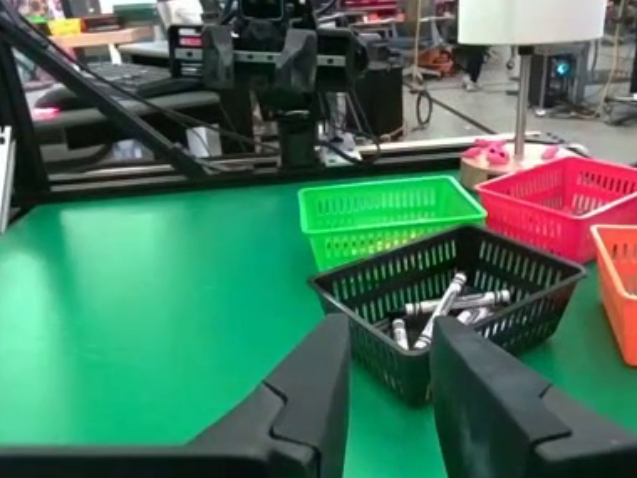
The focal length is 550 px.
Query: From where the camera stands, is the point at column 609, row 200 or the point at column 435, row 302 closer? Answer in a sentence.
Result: The point at column 435, row 302 is the nearer one.
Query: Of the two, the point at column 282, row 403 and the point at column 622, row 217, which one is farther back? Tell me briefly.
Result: The point at column 622, row 217, I'd say.
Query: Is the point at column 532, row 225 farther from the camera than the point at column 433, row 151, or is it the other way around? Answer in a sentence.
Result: The point at column 433, row 151 is further.
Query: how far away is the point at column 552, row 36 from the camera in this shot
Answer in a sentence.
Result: Its depth is about 0.583 metres.
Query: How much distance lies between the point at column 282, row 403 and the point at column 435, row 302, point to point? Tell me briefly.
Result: Looks like 0.380 metres.
